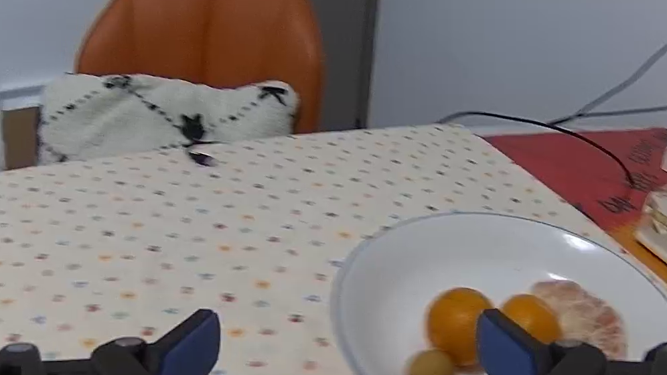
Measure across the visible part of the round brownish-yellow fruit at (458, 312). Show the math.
Physical size ~ 3.6 cm
Edges: (448, 354), (465, 288)
Size in the image = sqrt((465 - 448)**2 + (354 - 288)**2) = 68 px
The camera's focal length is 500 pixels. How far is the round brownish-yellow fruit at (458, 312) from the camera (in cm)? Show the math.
Distance = focal length * physical size / size in the image = 500 * 3.6 / 68 = 26.5 cm
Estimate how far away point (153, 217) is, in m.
0.379
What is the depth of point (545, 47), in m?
1.067
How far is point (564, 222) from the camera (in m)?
0.414
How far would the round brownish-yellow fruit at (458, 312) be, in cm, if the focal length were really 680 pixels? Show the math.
Distance = focal length * physical size / size in the image = 680 * 3.6 / 68 = 36.0 cm
